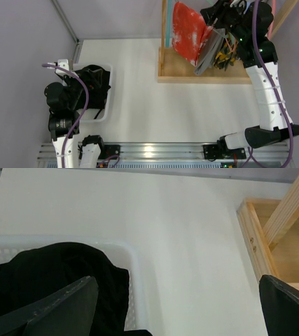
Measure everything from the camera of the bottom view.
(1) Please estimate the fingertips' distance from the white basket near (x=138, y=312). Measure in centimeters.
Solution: about 24.6 cm
